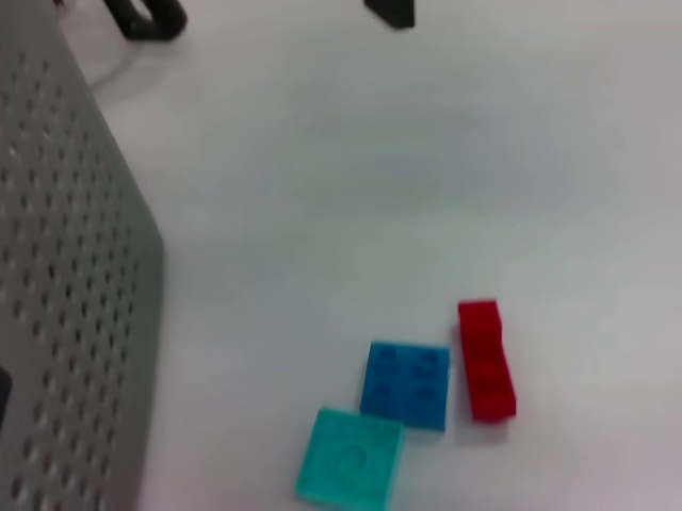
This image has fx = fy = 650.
Prompt: From where this photo was taken, how far away is the dark red block at pixel (x=488, y=380)? [inches]
Response: Roughly 9.4 in.

Prompt: Planning a pinch grasp on the dark red block at pixel (x=488, y=380): how wide is it? [inches]
Response: I'd say 0.6 in.

